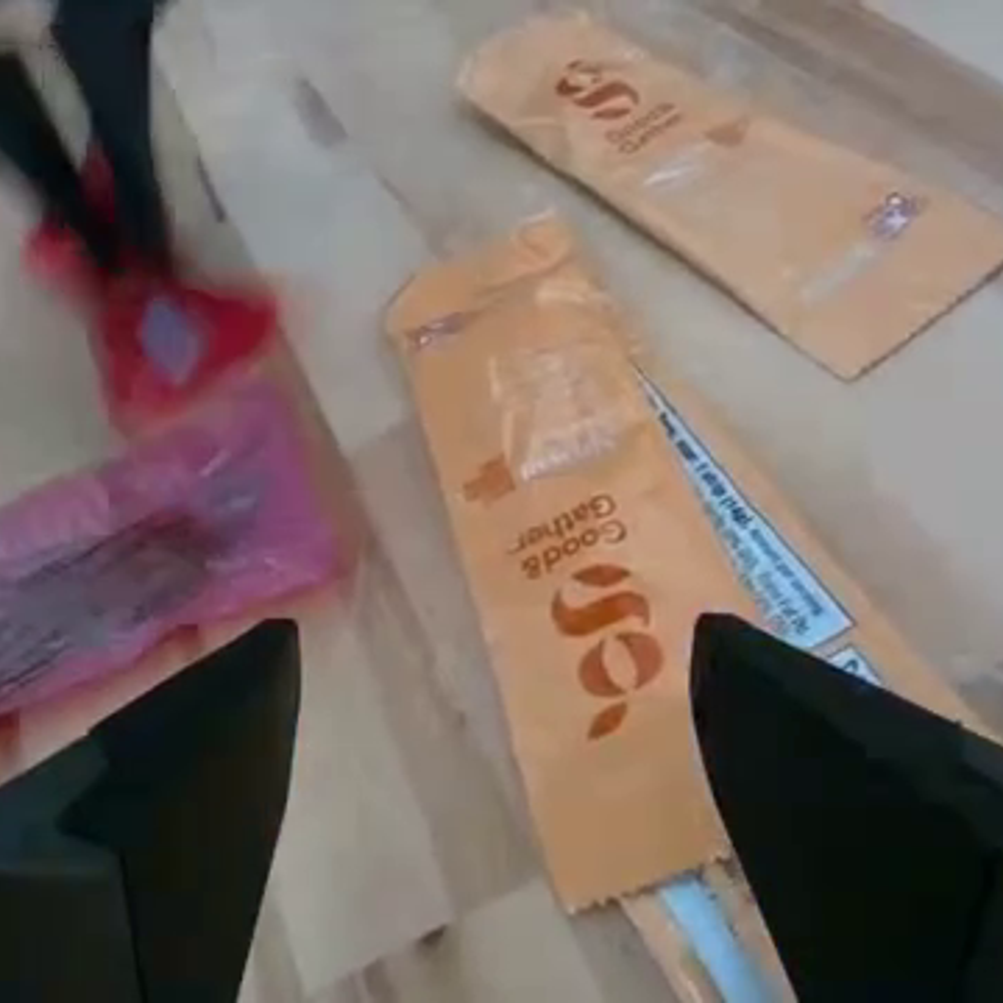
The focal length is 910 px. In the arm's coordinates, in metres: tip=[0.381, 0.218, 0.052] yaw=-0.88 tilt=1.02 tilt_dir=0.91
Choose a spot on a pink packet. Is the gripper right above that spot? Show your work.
Pink packet: at (90, 569)
Where the gripper would land: (589, 794)
Gap right in the image ≈ -0.110 m
Gap up in the image ≈ 0.062 m
Image right, in the arm's axes = (cos(yaw), sin(yaw)) = (cos(-0.88), sin(-0.88)) = (0.637, -0.771)
Image up, in the arm's axes = (-sin(yaw), cos(yaw)) = (0.771, 0.637)
Move = gap right × image right + gap up × image up = -0.110 × (0.637, -0.771) + 0.062 × (0.771, 0.637) = (-0.022, 0.124) m
Target = tip + move = (0.381, 0.218) + (-0.022, 0.124) = (0.359, 0.342) m
Length of the move = √((-0.022)² + 0.124²) = 0.126 m
Lined up (within 0.02 m)? 0.126 ≥ 0.02, so no
